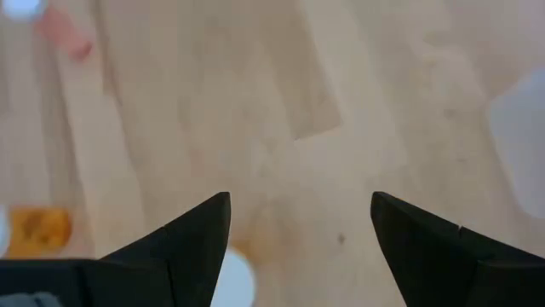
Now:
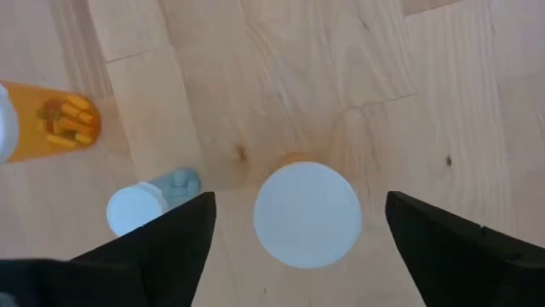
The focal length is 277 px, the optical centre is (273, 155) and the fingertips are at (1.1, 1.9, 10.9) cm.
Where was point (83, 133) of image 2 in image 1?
[56, 235]
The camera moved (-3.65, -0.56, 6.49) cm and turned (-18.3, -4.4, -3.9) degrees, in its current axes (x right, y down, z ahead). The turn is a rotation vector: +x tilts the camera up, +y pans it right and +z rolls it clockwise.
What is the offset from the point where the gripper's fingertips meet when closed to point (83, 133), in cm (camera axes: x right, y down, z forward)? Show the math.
Same point in image 1: (56, 235)
Lens distortion: small
Corrected for the turn = (56, 235) rotated by (18.3, 4.4, 3.9) degrees = (93, 130)
Shift in x = 93 - 83 = 10 px
Pixels from centre = 93 - 273 = -180 px
Depth = (focal length * move right - pixels from centre * move ahead) / shift = (277 * (-3.65) - (-180) * 6.49) / 10 = (-1011.05 - (-1168.2)) / 10 = 157.15 / 10 = 15.7 cm
Right of the camera = (x - centre x) * depth / focal length = (83 - 273) * 15.7 / 277 = -10.8 cm
Down from the camera = (y - centre y) * depth / focal length = (133 - 155) * 15.7 / 277 = -1.2 cm
Offset = (right, down, depth) - fingertips = (-10.8, -1.2, 15.7) - (1.1, 1.9, 10.9) = (-11.9, -3.1, 4.8) cm
Would the fingertips close on that exact spot? no
